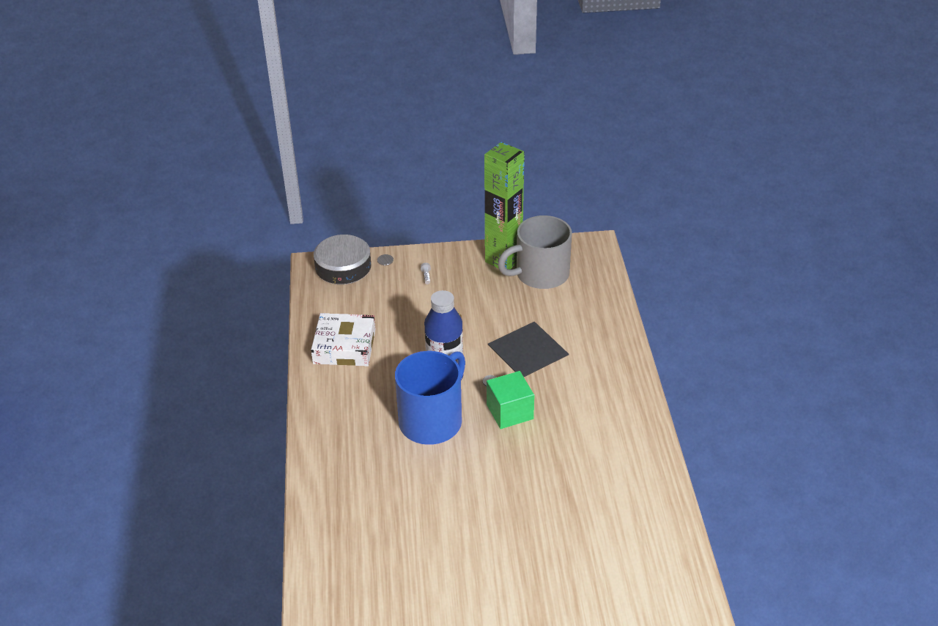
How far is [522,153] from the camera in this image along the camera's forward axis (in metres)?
1.661

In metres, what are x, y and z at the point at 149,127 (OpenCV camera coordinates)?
(-1.000, -0.580, 3.681)

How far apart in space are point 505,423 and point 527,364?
12.1 cm

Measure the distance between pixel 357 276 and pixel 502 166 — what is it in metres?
0.282

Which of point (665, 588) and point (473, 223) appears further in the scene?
point (473, 223)

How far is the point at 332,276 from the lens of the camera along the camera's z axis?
174.5cm

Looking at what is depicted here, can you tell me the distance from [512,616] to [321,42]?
3.070m

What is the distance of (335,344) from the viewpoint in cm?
162.0

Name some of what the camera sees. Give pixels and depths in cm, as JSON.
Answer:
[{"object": "block", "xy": [510, 399], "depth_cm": 151.2}, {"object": "mug", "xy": [433, 410], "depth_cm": 147.8}]

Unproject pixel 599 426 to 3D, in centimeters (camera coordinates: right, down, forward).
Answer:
(17.1, 14.8, 154.0)

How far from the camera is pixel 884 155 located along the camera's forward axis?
11.525 feet

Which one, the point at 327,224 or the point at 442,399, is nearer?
the point at 442,399

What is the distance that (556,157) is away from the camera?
3.528 metres

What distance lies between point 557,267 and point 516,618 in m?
0.577

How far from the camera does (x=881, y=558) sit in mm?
2436

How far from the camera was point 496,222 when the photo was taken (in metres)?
1.725

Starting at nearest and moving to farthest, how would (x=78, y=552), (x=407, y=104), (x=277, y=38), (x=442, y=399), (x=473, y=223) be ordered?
(x=442, y=399)
(x=78, y=552)
(x=277, y=38)
(x=473, y=223)
(x=407, y=104)

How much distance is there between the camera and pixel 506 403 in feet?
4.949
